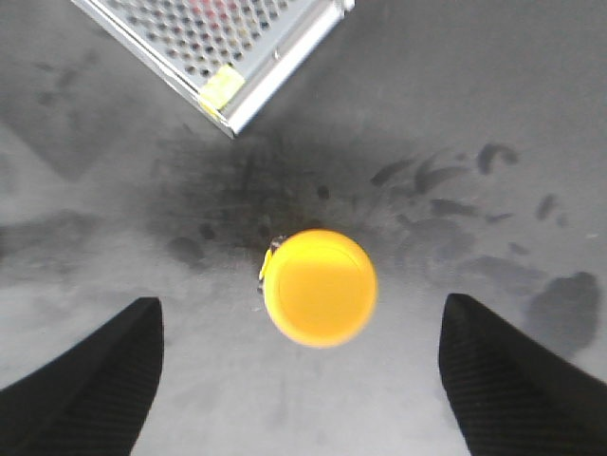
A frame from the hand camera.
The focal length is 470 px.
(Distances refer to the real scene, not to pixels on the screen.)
Point (560, 66) from point (232, 231), distance?
19.4 centimeters
Give me the depth of point (55, 71).
23.3 centimeters
Work out how far point (560, 66) is from the camera's viewpoint.
25.3 centimeters
